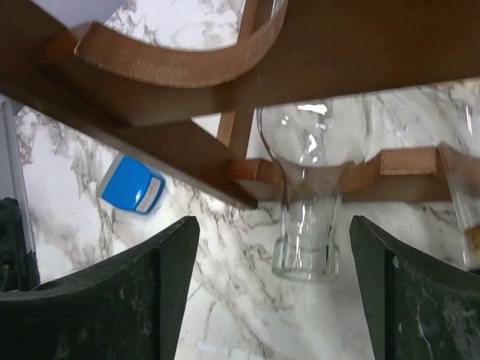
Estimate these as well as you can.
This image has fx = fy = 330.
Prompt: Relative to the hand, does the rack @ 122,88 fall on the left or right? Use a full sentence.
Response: Relative to my fingers, the rack @ 122,88 is on my left.

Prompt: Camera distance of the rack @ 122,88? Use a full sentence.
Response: The picture puts the rack @ 122,88 at a depth of 4.3 inches.

